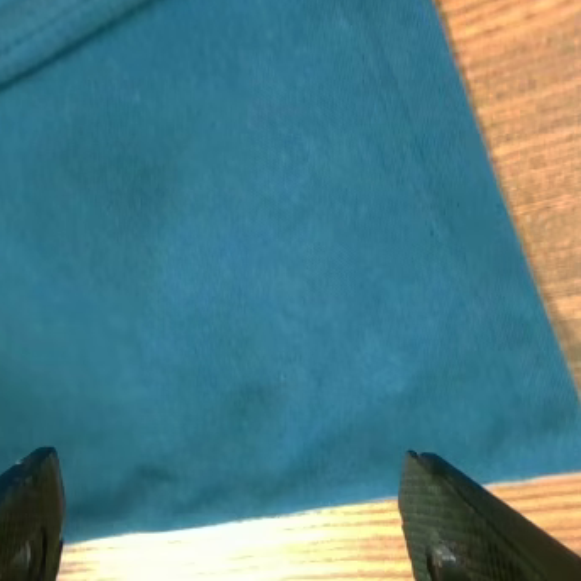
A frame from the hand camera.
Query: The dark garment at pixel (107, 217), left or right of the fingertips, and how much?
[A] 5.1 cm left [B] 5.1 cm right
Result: A
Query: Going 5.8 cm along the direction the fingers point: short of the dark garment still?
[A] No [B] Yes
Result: B
